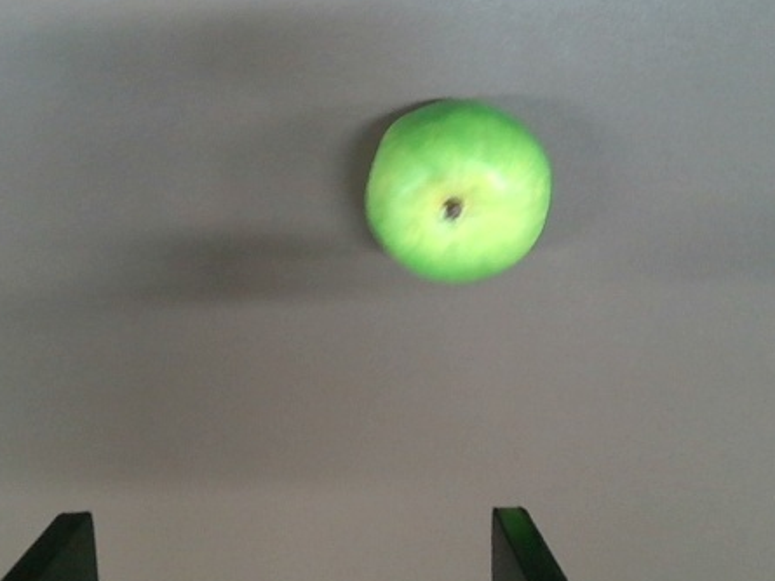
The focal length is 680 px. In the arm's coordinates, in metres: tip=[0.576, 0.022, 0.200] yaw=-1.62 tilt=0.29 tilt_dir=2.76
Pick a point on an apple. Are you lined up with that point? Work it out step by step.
Apple: at (458, 190)
Going straight down, the gripper lands at: (350, 245)
Offset right in the picture: about 0.047 m
Offset up in the picture: about 0.046 m
Picture right, in the arm's axes = (cos(yaw), sin(yaw)) = (cos(-1.62), sin(-1.62)) = (-0.049, -0.999)
Picture up, in the arm's axes = (-sin(yaw), cos(yaw)) = (0.999, -0.049)
Move = offset right * picture right + offset up * picture up = 0.047 * (-0.049, -0.999) + 0.046 * (0.999, -0.049) = (0.044, -0.049) m
Target = tip + move = (0.576, 0.022) + (0.044, -0.049) = (0.620, -0.027) m
Length of the move = sqrt(0.044^2 + (-0.049)^2) = 0.066 m
Lined up (within 0.02 m)? 0.066 >= 0.02, so no
